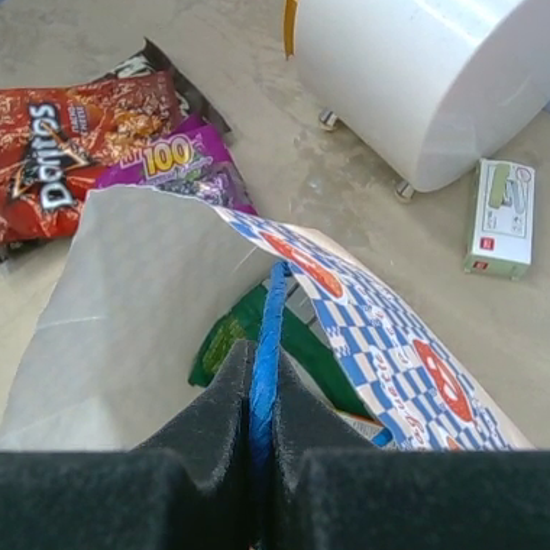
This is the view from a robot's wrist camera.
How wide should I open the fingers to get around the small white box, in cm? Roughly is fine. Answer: 6 cm
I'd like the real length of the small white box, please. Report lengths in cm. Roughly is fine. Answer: 12 cm
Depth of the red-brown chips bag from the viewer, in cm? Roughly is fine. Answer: 59 cm
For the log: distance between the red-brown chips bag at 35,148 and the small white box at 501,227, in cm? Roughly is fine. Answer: 47 cm
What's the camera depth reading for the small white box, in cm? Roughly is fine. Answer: 54 cm
